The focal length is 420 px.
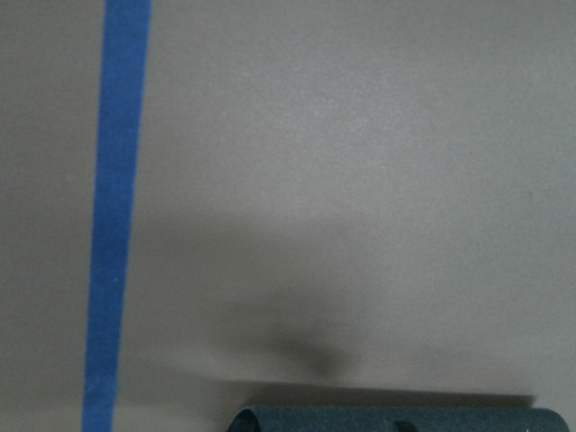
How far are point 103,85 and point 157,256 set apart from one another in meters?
0.053

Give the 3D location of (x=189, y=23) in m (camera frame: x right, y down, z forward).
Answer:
(-0.025, -0.048, 0.104)

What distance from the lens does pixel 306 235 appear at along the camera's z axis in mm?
141

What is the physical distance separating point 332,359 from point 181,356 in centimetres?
6.1

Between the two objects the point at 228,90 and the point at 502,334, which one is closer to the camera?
the point at 228,90

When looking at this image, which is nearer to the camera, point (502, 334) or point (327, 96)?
point (327, 96)

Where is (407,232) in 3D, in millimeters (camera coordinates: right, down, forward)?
(44, 7, 152)

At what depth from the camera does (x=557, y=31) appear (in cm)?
13.3

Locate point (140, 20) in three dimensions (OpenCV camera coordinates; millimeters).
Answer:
(-36, -48, 101)

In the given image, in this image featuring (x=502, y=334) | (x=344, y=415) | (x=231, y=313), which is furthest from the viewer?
(x=502, y=334)

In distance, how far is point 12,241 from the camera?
0.116 meters

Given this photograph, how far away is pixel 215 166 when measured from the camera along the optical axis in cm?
12.2

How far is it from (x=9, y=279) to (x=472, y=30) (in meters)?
0.156

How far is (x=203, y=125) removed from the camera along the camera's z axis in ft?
0.381

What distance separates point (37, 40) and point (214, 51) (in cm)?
4.1

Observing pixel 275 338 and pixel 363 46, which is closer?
pixel 363 46

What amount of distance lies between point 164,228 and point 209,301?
0.032 meters

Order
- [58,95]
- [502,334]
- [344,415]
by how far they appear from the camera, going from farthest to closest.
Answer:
[502,334], [344,415], [58,95]

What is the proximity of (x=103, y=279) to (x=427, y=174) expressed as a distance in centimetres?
11.2

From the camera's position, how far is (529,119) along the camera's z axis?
0.475 ft

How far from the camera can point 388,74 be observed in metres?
0.124

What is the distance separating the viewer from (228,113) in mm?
117

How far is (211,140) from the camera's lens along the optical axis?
0.119 m
